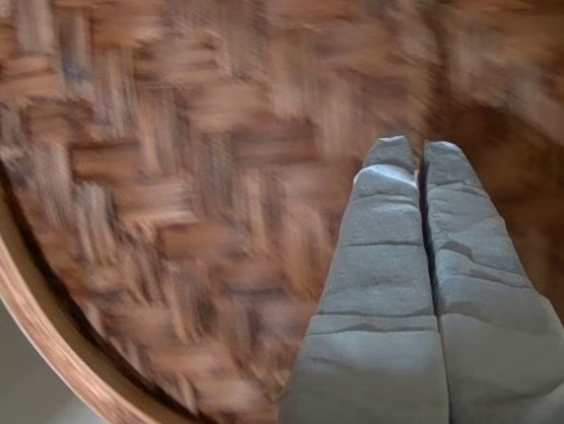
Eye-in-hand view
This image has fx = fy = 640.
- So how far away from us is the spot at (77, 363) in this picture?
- 0.21 metres
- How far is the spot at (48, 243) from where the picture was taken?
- 0.21 metres
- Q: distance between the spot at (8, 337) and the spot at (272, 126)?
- 0.21 metres
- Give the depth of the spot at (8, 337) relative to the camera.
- 0.33 metres
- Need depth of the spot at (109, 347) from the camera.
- 0.22 metres
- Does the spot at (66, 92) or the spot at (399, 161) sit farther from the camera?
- The spot at (66, 92)
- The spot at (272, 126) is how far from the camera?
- 0.19 metres
